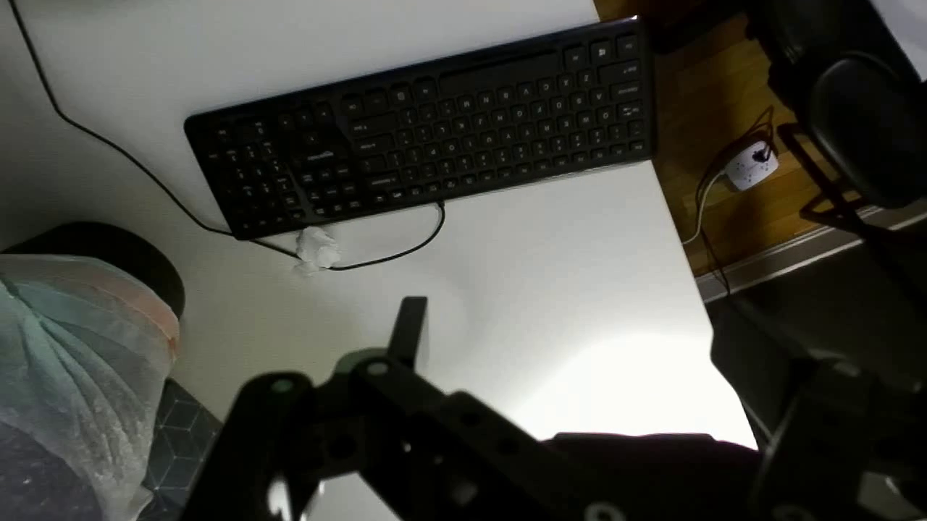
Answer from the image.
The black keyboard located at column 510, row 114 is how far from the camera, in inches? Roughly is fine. 20 in
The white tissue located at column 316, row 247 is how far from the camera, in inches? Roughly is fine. 22 in
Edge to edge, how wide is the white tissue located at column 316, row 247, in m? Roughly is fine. 0.04 m
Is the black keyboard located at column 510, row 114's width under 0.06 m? no
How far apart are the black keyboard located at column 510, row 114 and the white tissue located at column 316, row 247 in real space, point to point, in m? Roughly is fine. 0.25 m
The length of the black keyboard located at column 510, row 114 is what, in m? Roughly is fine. 0.45 m
